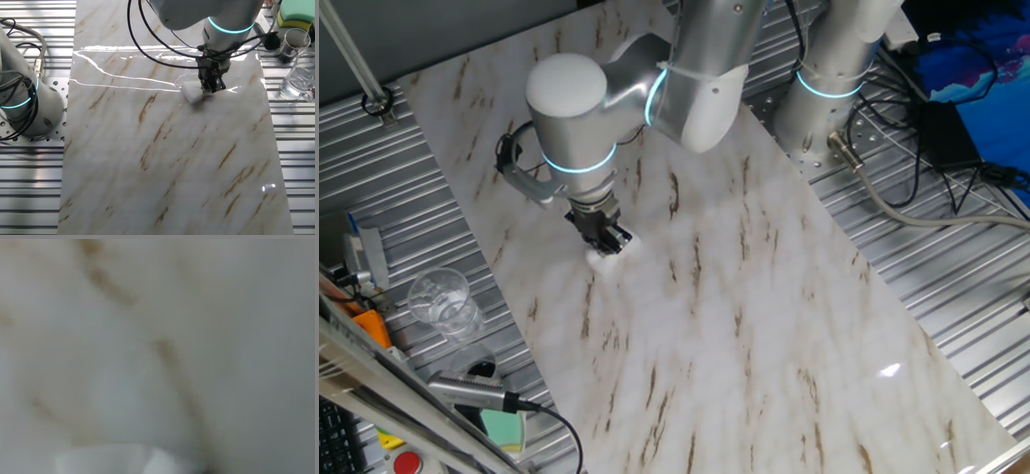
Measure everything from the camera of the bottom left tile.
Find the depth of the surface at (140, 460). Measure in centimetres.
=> 26.6
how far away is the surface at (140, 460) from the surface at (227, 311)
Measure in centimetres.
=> 7.9
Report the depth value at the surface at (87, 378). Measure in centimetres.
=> 27.2
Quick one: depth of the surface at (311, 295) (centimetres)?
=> 26.5
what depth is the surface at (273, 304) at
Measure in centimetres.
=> 26.6
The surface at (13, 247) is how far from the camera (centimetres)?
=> 27.4
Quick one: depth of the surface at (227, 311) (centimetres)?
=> 26.8
